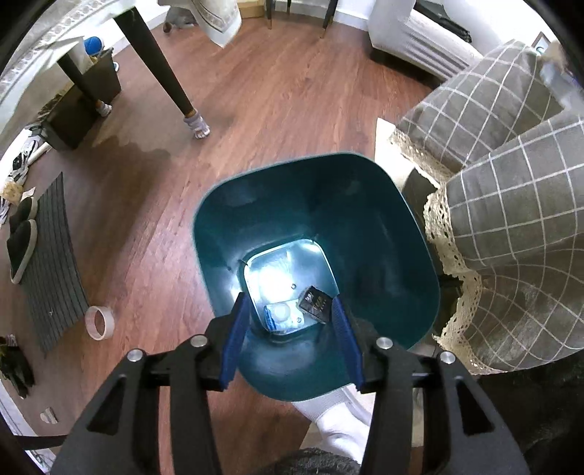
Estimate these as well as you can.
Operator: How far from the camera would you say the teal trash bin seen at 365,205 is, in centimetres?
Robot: Roughly 29.5cm
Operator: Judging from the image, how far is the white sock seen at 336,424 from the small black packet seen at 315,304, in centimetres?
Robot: Roughly 25.1cm
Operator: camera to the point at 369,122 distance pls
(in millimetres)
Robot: Roughly 632mm
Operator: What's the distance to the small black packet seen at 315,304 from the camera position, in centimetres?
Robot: Roughly 43.5cm
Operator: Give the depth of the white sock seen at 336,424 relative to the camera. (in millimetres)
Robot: Roughly 307mm
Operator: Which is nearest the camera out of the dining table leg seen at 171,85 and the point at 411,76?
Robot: The dining table leg seen at 171,85
